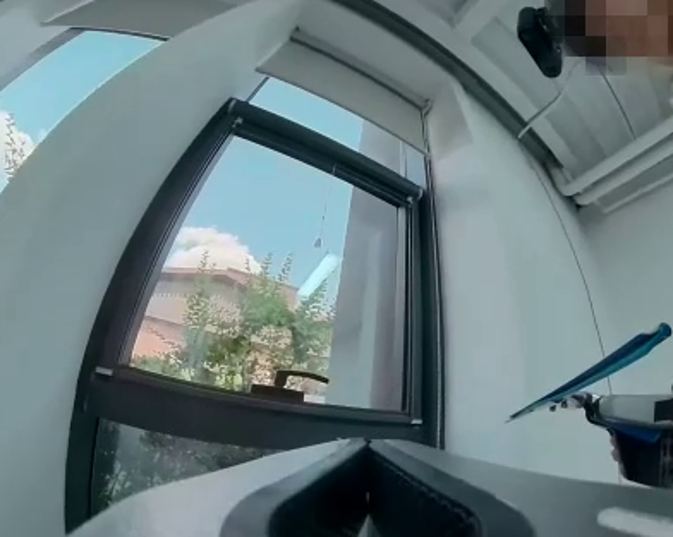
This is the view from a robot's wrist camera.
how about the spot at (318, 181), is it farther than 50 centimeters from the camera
Yes

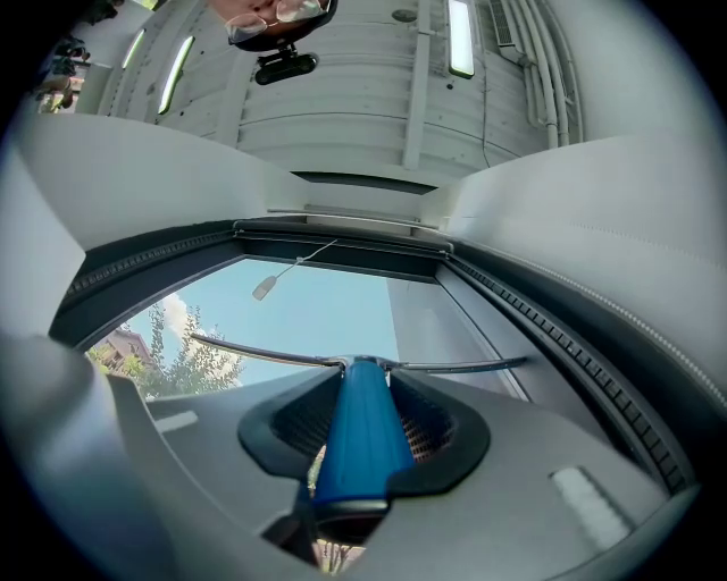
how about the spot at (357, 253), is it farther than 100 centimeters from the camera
No

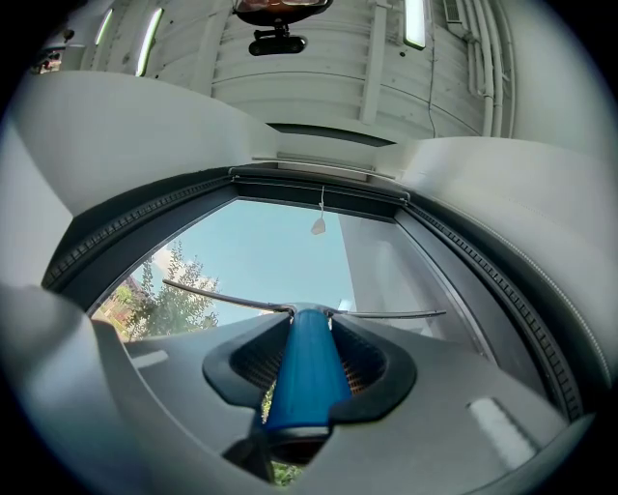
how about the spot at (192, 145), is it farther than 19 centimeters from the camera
Yes

